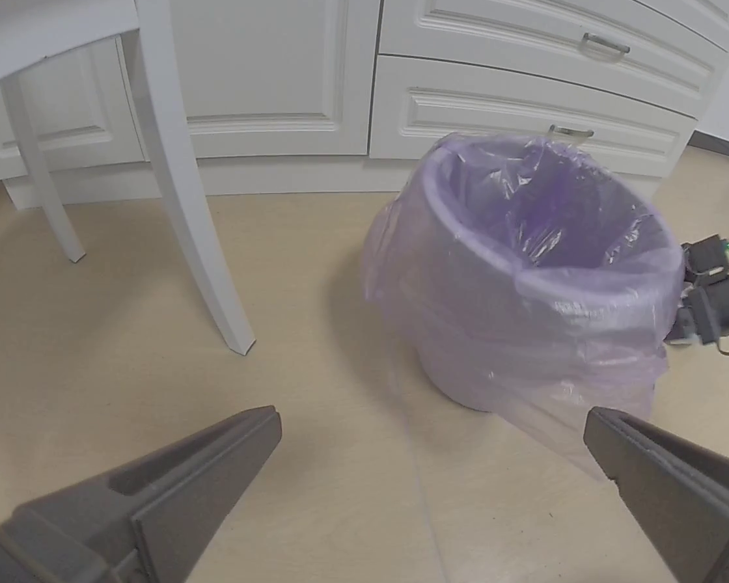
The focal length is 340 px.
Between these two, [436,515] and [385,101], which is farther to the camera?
[385,101]

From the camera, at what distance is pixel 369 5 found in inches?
14.65

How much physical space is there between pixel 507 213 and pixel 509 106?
312mm

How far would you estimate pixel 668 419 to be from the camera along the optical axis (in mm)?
329

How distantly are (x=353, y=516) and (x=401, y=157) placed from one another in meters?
0.540

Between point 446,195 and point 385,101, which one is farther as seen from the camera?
point 385,101

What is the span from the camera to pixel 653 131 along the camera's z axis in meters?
0.528

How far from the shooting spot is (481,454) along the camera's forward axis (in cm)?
33.5

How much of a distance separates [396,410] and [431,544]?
144mm

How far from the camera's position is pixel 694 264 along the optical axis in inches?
10.78

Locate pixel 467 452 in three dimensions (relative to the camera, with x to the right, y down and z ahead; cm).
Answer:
(10.4, 17.7, 33.8)

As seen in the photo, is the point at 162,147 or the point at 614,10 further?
the point at 614,10

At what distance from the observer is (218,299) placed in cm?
33.2

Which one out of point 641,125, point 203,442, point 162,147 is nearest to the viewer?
point 203,442

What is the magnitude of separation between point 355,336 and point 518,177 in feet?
0.896

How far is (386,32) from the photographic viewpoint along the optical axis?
1.321 ft

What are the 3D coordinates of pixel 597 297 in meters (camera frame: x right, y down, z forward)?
(0.130, 0.006, 0.162)

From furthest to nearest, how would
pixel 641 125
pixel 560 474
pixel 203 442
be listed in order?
1. pixel 641 125
2. pixel 560 474
3. pixel 203 442

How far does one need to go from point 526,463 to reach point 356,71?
573 mm

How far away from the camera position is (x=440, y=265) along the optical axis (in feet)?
0.694

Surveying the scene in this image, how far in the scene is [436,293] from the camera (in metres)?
0.222

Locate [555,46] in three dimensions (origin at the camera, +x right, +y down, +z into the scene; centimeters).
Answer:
(30.2, -40.4, 40.7)

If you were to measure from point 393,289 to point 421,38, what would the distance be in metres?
0.404
